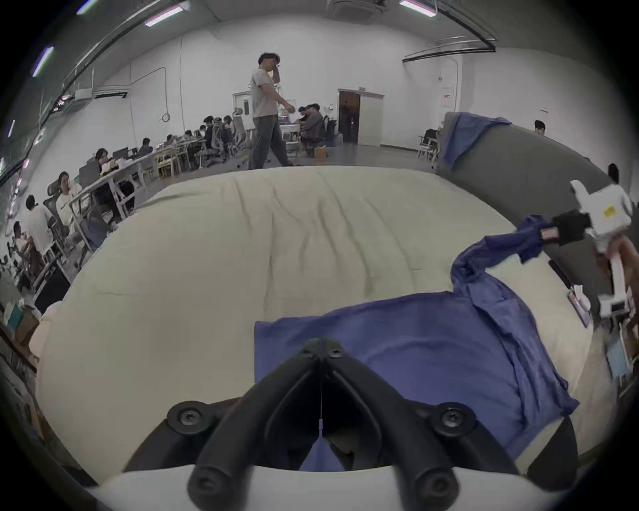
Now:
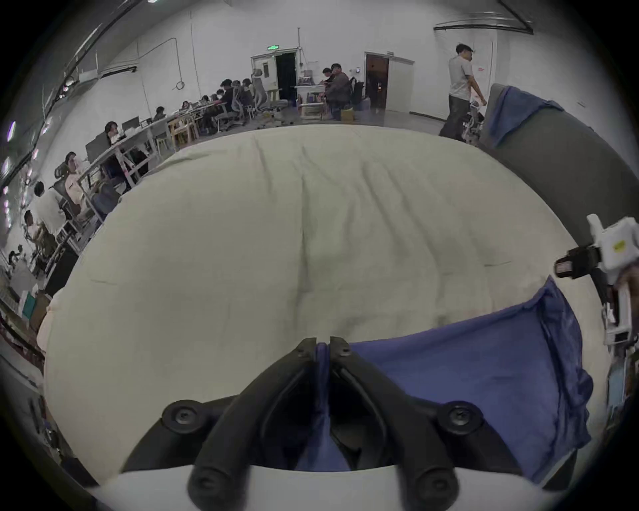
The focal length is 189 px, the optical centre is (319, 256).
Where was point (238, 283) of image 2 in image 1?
[222, 290]
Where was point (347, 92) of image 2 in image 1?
[320, 130]
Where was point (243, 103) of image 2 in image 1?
[223, 140]
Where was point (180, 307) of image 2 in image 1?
[179, 307]
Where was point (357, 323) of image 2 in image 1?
[303, 311]
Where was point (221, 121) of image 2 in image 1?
[203, 157]
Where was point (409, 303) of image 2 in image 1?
[343, 297]
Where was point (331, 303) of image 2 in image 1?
[286, 299]
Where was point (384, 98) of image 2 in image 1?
[356, 133]
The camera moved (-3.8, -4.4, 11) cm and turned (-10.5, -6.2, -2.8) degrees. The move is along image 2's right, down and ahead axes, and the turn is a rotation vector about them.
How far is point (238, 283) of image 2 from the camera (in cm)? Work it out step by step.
Match in image 1: (222, 290)
Lens distortion: too large to triangulate
Estimated depth ≈ 23.9 cm
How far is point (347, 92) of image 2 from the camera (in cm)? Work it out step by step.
Match in image 1: (320, 130)
Lens distortion: too large to triangulate
Estimated depth ≈ 273.5 cm
